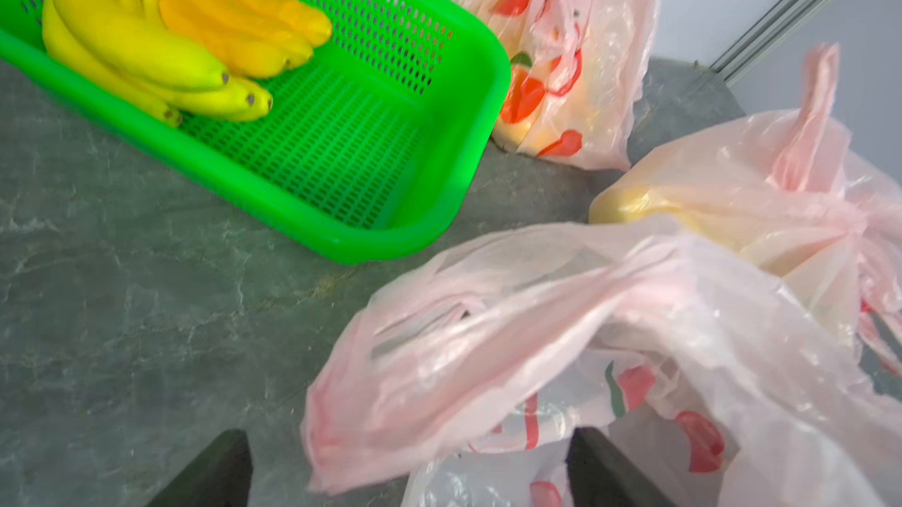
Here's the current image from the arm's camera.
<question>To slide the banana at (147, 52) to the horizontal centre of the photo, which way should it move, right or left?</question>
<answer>Right.</answer>
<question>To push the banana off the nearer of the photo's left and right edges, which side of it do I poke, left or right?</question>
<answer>Right.</answer>
